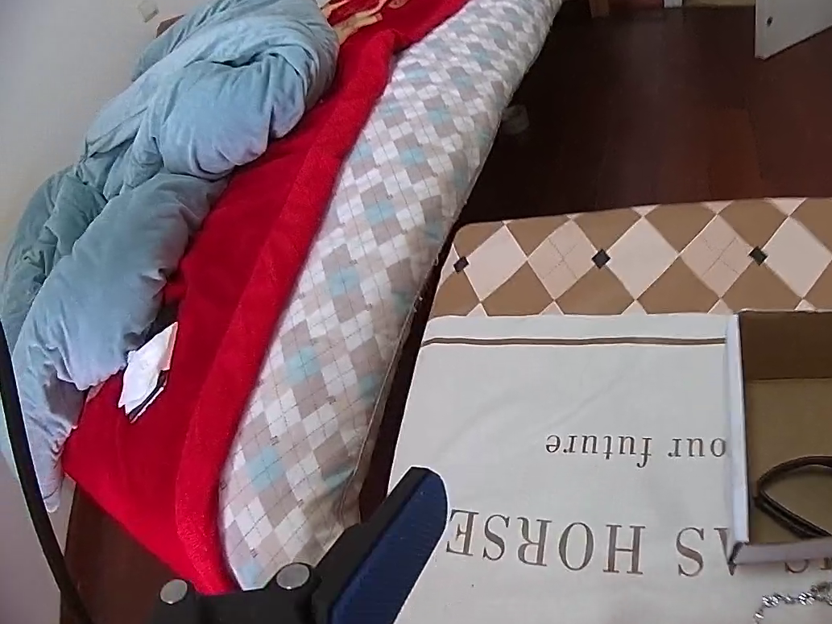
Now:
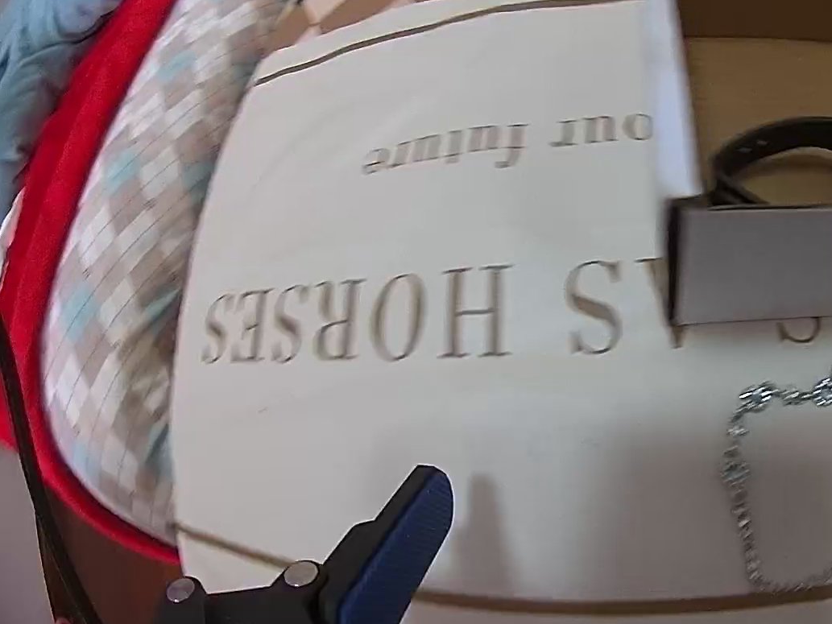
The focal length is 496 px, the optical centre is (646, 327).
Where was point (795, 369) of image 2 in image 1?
[792, 586]
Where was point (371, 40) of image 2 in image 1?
[535, 340]
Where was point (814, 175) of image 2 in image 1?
[815, 477]
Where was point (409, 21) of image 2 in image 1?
[562, 331]
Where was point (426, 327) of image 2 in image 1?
[594, 554]
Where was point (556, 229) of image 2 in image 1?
[670, 508]
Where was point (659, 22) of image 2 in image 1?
[738, 451]
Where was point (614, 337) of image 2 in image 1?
[700, 568]
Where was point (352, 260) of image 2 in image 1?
[540, 505]
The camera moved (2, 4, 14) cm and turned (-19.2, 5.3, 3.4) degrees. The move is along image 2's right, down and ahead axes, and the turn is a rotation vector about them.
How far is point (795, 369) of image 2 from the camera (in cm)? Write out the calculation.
In image 1: (792, 586)
Lens distortion: too large to triangulate
Estimated depth: about 13.8 cm
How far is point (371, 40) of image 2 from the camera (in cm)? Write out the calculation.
In image 1: (535, 340)
Lens distortion: too large to triangulate
Estimated depth: about 18.1 cm
